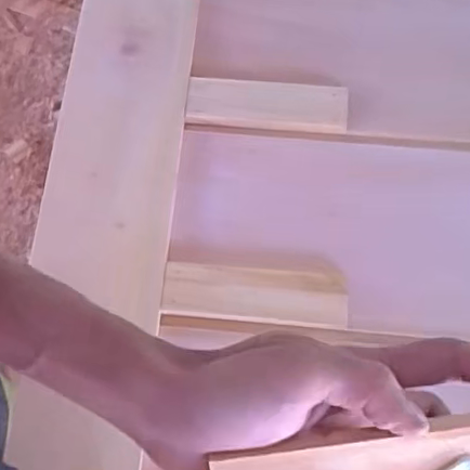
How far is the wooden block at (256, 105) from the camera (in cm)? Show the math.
Edges: (186, 100), (348, 111)
True size ≈ 17.8 cm
Size in pixels = √((348 − 186)² + (111 − 100)²) = 162 px
Focal length ≈ 620 px
Distance from the camera = focal length × true size / size in pixels = 620 × 17.8 / 162 = 68.1 cm
